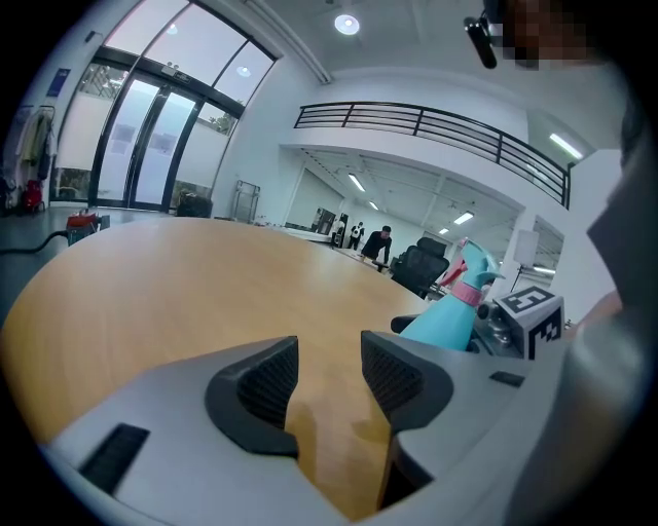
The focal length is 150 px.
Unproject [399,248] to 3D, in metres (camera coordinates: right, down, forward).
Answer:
(2.855, -0.481, 6.039)

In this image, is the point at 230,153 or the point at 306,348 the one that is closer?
the point at 306,348

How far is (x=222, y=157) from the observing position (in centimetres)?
256.3

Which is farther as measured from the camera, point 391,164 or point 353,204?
point 353,204

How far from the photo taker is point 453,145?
1.758m

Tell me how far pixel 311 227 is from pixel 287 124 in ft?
12.139

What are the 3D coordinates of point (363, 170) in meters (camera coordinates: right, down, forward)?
(0.825, -2.195, 3.444)

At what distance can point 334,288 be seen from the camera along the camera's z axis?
35.6cm

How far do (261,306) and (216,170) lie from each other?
391.2cm

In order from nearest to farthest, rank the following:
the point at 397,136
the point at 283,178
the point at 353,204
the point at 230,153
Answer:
the point at 397,136 < the point at 230,153 < the point at 283,178 < the point at 353,204

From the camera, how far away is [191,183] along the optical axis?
2.333 m

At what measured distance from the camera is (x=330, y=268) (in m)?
0.495

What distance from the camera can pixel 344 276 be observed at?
0.467 metres

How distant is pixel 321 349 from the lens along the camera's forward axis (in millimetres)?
167

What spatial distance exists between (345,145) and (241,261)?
3.008 metres

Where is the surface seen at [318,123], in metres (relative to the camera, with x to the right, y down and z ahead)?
(-0.258, -3.109, 2.875)

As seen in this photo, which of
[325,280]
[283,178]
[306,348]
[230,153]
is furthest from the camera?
[283,178]

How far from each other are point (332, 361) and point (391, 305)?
27.6cm

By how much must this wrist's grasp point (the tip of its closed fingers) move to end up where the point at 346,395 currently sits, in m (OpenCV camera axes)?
(0.009, 0.077, 0.012)

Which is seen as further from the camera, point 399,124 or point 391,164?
point 391,164

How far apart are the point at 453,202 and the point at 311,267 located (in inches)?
156.39

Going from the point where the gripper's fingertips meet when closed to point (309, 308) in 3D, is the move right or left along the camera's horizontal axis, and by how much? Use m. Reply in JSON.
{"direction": "left", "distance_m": 0.039}

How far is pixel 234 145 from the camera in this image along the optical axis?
250.9 cm

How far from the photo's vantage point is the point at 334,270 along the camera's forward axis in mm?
491

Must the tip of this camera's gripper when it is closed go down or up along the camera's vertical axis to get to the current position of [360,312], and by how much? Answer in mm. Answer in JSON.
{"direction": "down", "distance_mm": 49}

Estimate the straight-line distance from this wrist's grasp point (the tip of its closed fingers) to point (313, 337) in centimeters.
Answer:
8.8

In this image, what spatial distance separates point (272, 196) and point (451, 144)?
407.4cm
